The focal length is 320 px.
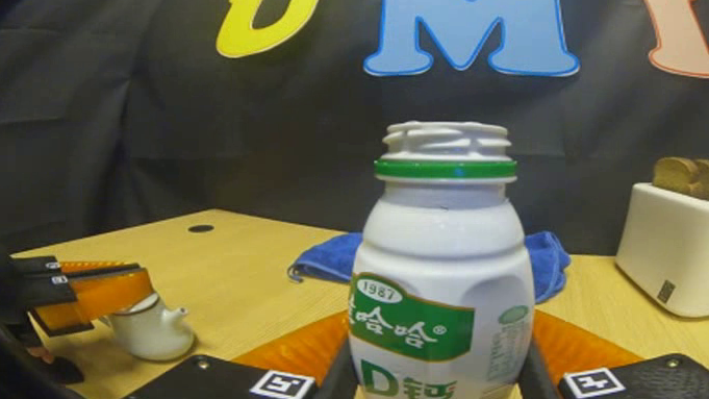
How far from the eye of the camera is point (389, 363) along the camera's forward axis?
86 millimetres

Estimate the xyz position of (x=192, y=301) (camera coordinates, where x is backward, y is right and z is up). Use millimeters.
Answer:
(-321, -206, -135)

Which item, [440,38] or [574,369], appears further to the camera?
[440,38]

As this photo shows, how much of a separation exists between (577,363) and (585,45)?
0.52 m

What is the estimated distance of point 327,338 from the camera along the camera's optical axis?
11.5 centimetres

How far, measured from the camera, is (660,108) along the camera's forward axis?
0.30 meters

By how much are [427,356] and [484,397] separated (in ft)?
0.12

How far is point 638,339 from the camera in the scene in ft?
0.59

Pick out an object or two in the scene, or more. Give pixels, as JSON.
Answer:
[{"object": "white toaster", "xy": [697, 248]}, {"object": "white teapot", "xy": [153, 329]}, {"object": "white water bottle", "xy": [441, 295]}]

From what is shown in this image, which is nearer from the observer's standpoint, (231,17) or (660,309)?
(660,309)

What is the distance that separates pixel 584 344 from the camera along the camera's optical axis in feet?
0.26

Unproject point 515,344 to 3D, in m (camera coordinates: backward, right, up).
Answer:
(-0.082, 0.050, -0.054)

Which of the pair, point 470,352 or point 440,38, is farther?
point 440,38

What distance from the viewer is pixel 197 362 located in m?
0.08

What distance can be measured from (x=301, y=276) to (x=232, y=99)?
1.637 ft

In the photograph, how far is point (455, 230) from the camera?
0.256ft

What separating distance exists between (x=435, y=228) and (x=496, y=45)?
473 millimetres

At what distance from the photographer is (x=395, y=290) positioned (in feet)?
0.27
